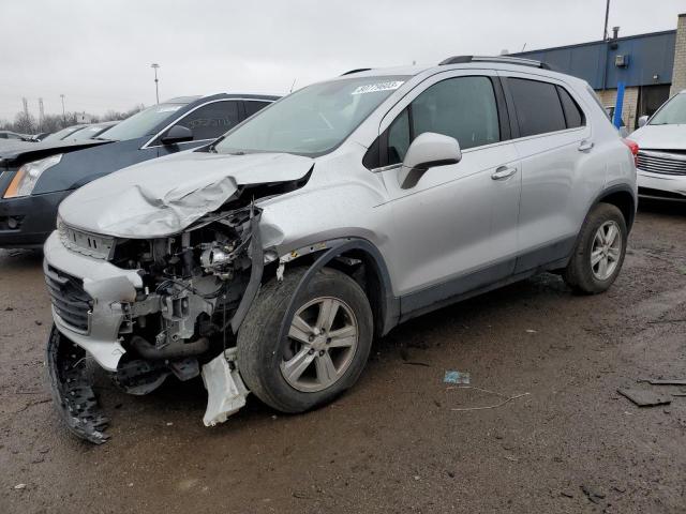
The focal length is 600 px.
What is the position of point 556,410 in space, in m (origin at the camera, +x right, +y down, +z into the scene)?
(1.14, 0.82, 3.21)

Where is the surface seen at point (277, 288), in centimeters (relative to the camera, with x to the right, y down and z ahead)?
(-33, 16, 298)

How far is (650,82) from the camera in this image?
2455 cm

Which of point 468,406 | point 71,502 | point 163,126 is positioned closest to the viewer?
point 71,502

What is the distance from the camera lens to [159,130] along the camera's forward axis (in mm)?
6461

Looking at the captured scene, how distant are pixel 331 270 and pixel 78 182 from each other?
12.2 ft

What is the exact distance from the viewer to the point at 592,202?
4691 millimetres

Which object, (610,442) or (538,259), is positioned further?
(538,259)

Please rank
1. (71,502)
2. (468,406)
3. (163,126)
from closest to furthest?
(71,502) → (468,406) → (163,126)

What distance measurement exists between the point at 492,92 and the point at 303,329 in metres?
2.23

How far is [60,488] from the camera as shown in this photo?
106 inches

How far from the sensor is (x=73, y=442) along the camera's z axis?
3062mm

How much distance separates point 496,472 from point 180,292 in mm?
1667

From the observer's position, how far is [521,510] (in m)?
2.42

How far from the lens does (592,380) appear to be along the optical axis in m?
3.57

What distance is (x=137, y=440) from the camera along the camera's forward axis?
3043 mm

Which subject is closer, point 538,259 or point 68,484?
point 68,484

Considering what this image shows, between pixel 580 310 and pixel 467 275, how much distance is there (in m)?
1.47

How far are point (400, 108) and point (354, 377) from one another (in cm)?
161

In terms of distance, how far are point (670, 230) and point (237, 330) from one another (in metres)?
6.99

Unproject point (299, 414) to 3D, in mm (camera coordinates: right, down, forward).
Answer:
(-232, 845, 3203)

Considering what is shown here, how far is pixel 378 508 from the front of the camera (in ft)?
8.07

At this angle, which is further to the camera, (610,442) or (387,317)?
(387,317)
